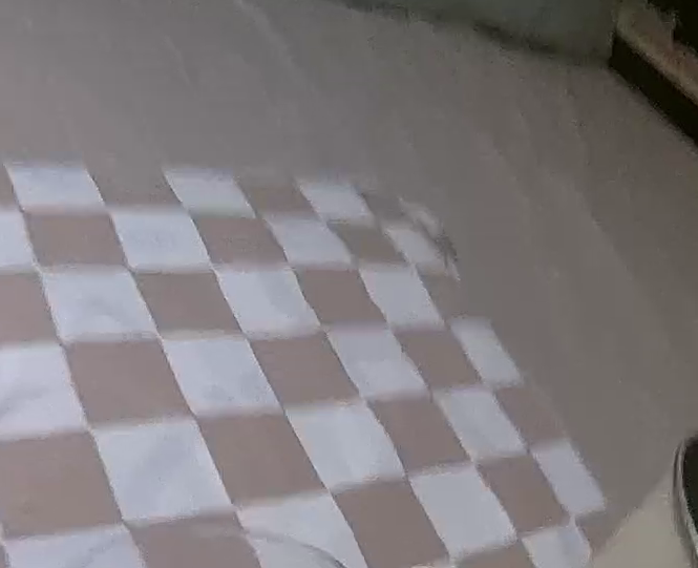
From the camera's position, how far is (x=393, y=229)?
43.9cm

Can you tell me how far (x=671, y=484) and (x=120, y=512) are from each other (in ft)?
0.560

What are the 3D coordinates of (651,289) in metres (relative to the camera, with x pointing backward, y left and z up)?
(-0.775, -0.317, 0.003)

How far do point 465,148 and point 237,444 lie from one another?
0.598 m

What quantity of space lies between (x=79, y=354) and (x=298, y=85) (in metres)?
0.528

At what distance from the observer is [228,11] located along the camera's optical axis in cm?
83.0

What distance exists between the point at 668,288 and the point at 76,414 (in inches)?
27.75

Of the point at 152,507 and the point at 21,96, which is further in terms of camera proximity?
the point at 21,96

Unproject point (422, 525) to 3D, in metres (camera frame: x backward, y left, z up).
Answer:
(-0.288, -0.030, -0.090)

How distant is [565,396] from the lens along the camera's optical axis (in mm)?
554

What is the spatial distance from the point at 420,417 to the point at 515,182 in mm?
521

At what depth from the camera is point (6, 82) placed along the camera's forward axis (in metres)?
0.542

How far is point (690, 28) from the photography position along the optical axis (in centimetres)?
144.0

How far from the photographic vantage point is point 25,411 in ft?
0.789

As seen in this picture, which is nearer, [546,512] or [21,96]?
[546,512]

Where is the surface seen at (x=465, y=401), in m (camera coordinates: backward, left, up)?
(-0.356, -0.054, -0.052)

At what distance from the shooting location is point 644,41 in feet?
4.647

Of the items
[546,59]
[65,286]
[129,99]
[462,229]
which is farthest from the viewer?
[546,59]

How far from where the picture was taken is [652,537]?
212 millimetres

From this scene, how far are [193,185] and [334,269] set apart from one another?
8.0cm

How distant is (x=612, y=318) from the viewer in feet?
2.252

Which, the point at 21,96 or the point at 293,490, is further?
the point at 21,96

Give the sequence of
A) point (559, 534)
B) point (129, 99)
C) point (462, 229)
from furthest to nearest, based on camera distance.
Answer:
point (462, 229), point (129, 99), point (559, 534)
